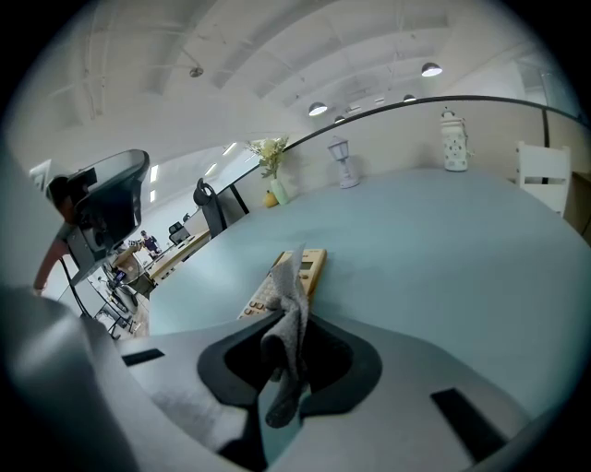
**Tell me which of pixel <222, 281> and pixel <280, 152> sits nearer to the lens.
(A) pixel <280, 152> (B) pixel <222, 281>**
(B)

**Identify whichever of pixel <303, 233> and pixel <245, 241> lies farther from the camera.
(A) pixel <303, 233> (B) pixel <245, 241>**
(B)

**Quick sanity check: pixel <325, 130> more than 30 inches out from the camera?
(A) No (B) Yes**
(A)

**Relative to the camera, is pixel <266, 121> nearer than pixel <173, 227>?
(A) No (B) Yes**
(A)

**Quick check: how far is pixel <173, 227> from pixel <245, 241>?
(A) 469.7 inches (B) 238.8 inches (C) 121.4 inches (D) 61.7 inches**
(C)

